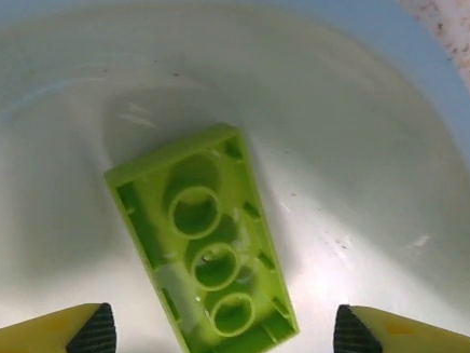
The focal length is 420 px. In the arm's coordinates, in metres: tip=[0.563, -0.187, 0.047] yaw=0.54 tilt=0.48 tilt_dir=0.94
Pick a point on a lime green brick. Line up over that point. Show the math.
Lime green brick: pixel (187, 199)
Going straight down, the gripper lands at: (196, 289)
Gap right in the picture ~ -0.001 m
Gap up in the picture ~ 0.024 m
Picture right, in the arm's axes = (cos(yaw), sin(yaw)) = (cos(0.54), sin(0.54)) = (0.858, 0.514)
Picture up, in the arm's axes = (-sin(yaw), cos(yaw)) = (-0.514, 0.858)
Move = gap right * picture right + gap up * picture up = -0.001 * (0.858, 0.514) + 0.024 * (-0.514, 0.858) = (-0.013, 0.020) m
Goal = tip + move = (0.563, -0.187) + (-0.013, 0.020) = (0.550, -0.167) m
Length of the move = sqrt((-0.013)**2 + 0.020**2) = 0.024 m
Lined up before moving (within 0.02 m)? 0.024 >= 0.02, so no
